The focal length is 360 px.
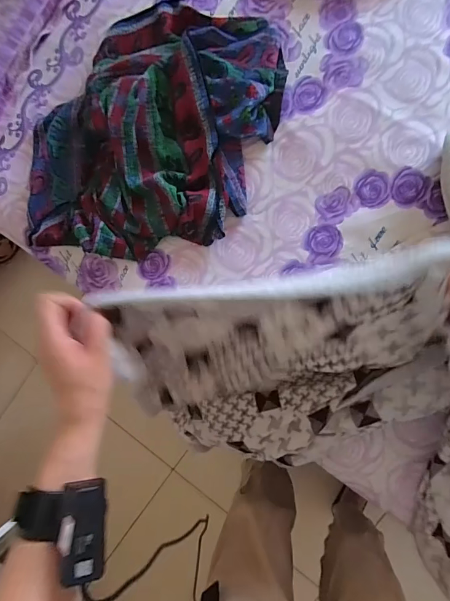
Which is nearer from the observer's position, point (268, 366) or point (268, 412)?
point (268, 366)

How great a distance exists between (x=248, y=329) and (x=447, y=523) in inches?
18.73

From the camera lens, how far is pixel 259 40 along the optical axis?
67.5cm

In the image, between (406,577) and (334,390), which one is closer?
(334,390)

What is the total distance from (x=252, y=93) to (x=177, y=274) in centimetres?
35.9

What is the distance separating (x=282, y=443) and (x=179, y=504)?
2.648 feet

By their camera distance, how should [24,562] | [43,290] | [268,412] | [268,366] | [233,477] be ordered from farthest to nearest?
[43,290], [233,477], [268,412], [268,366], [24,562]

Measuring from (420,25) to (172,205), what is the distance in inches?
22.05

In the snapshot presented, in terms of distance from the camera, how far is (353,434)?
640mm

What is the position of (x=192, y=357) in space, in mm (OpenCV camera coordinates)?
(-55, 95, 607)

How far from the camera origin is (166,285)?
0.739 meters

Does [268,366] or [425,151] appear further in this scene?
[425,151]

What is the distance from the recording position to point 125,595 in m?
1.461

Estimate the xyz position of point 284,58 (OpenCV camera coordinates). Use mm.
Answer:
(114, -464, 697)

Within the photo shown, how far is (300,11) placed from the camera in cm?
69.7

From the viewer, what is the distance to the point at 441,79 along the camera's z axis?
25.68 inches

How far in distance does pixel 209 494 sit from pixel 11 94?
50.42 inches

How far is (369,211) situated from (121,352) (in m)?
0.526

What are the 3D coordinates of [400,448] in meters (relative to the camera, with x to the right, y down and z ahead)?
(0.334, 0.281, 0.689)

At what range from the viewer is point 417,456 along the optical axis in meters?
0.683

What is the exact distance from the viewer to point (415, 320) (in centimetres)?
52.6

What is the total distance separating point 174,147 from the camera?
2.289 feet

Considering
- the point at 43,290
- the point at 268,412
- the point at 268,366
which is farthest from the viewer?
the point at 43,290
